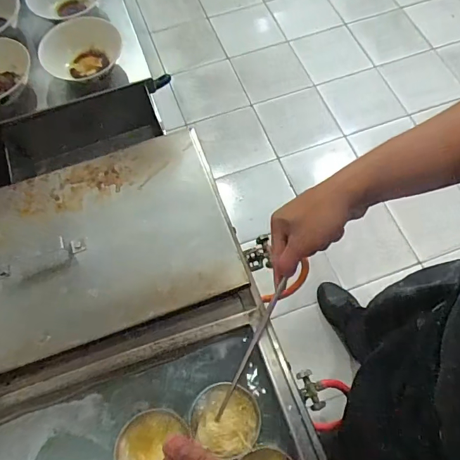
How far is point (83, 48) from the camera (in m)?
0.76
